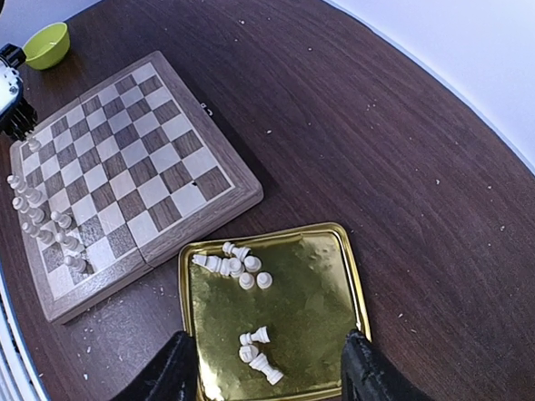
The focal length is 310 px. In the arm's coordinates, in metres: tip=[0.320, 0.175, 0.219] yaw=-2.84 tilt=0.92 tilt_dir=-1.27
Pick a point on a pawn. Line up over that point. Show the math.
Pawn: at (63, 220)
Spot straight below the gripper: (267, 340)
Gap right in the picture ~ -0.229 m
Gap up in the picture ~ 0.111 m
Picture right, in the arm's axes = (cos(yaw), sin(yaw)) = (cos(-2.84), sin(-2.84)) = (-0.955, -0.297)
Picture up, in the arm's axes = (-sin(yaw), cos(yaw)) = (0.297, -0.955)
Move = gap right * picture right + gap up * picture up = -0.229 * (-0.955, -0.297) + 0.111 * (0.297, -0.955) = (0.252, -0.038) m
New position = tip + move = (0.320, 0.175) + (0.252, -0.038) = (0.572, 0.137) m
Distance to move = sqrt(0.252**2 + (-0.038)**2) = 0.255 m
Lined up before moving (within 0.02 m)? 0.255 >= 0.02, so no
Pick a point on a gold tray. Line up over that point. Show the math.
Gold tray: at (313, 305)
Spot straight below the gripper: (267, 340)
Gap right in the picture ~ 0.046 m
Gap up in the picture ~ 0.034 m
Picture right, in the arm's axes = (cos(yaw), sin(yaw)) = (cos(-2.84), sin(-2.84)) = (-0.955, -0.297)
Picture up, in the arm's axes = (-sin(yaw), cos(yaw)) = (0.297, -0.955)
Move = gap right * picture right + gap up * picture up = 0.046 * (-0.955, -0.297) + 0.034 * (0.297, -0.955) = (-0.034, -0.046) m
New position = tip + move = (0.320, 0.175) + (-0.034, -0.046) = (0.286, 0.129) m
Distance to move = sqrt((-0.034)**2 + (-0.046)**2) = 0.057 m
Lined up before moving (within 0.02 m)? 0.057 >= 0.02, so no
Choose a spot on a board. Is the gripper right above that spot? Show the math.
Board: at (133, 161)
Spot straight below the gripper: (267, 340)
Gap right in the picture ~ -0.153 m
Gap up in the picture ~ 0.190 m
Picture right, in the arm's axes = (cos(yaw), sin(yaw)) = (cos(-2.84), sin(-2.84)) = (-0.955, -0.297)
Picture up, in the arm's axes = (-sin(yaw), cos(yaw)) = (0.297, -0.955)
Move = gap right * picture right + gap up * picture up = -0.153 * (-0.955, -0.297) + 0.190 * (0.297, -0.955) = (0.203, -0.136) m
New position = tip + move = (0.320, 0.175) + (0.203, -0.136) = (0.523, 0.039) m
Distance to move = sqrt(0.203**2 + (-0.136)**2) = 0.244 m
Lined up (within 0.02 m)? 0.244 >= 0.02, so no
